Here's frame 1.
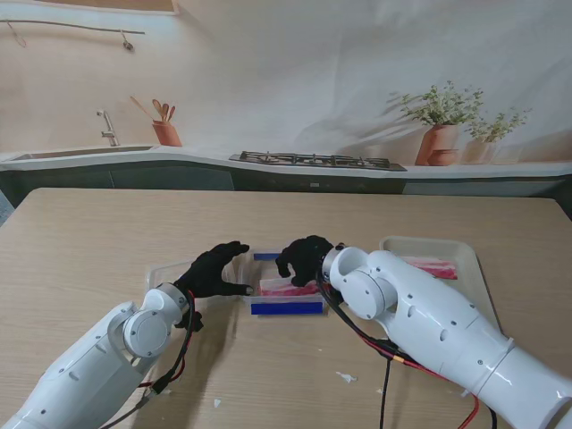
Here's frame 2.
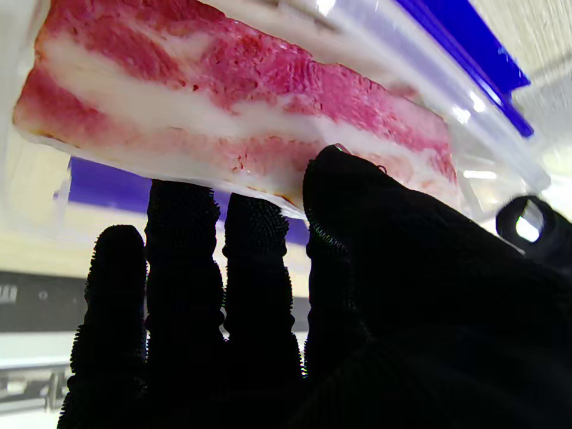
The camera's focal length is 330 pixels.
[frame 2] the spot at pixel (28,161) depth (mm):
185
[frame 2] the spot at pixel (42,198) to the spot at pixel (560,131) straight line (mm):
366
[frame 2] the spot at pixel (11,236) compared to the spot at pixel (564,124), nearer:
spot at pixel (564,124)
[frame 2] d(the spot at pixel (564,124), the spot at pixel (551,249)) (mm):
134
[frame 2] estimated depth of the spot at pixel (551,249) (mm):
143
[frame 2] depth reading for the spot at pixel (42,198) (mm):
224
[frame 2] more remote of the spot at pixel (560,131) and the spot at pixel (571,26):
spot at pixel (560,131)
